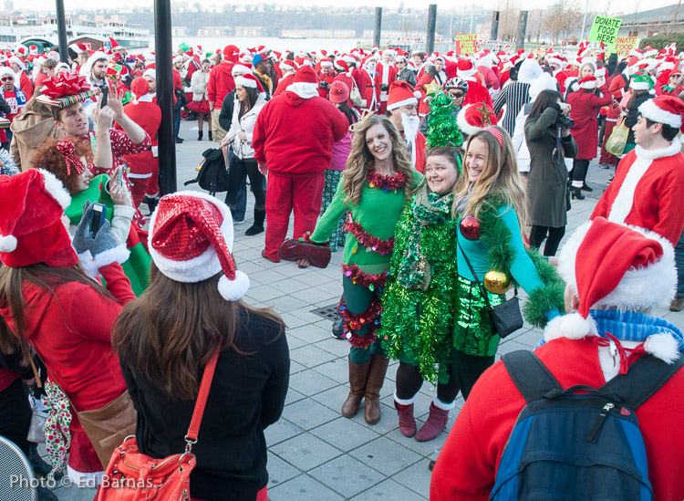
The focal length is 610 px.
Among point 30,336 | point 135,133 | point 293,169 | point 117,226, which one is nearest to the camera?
point 30,336

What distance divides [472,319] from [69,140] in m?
2.50

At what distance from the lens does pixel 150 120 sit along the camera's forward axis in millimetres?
7352

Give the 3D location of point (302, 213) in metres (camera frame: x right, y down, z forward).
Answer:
(-0.47, -0.44, 7.21)

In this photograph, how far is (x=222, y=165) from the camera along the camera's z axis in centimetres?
796

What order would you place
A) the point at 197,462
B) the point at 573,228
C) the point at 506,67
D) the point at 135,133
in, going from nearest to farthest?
1. the point at 197,462
2. the point at 135,133
3. the point at 573,228
4. the point at 506,67

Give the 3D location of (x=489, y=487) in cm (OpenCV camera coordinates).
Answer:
(45, 73, 189)

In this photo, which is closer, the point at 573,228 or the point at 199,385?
the point at 199,385

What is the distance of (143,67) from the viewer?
17.4 meters

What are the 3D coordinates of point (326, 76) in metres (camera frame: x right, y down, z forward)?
(-0.34, -3.74, 13.18)

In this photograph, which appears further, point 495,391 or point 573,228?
point 573,228

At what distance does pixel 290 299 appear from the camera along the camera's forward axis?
6141 millimetres

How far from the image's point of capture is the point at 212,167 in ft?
26.1

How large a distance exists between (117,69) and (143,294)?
1153 cm

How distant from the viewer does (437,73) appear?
14336mm

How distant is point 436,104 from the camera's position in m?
3.75

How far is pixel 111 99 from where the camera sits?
465 cm

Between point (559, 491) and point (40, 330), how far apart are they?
2.05m

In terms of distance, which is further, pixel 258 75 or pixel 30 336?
pixel 258 75

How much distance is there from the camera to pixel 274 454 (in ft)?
12.2

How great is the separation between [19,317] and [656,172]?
474cm

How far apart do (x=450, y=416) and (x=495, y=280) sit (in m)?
1.50

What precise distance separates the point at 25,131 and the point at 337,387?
2.85m
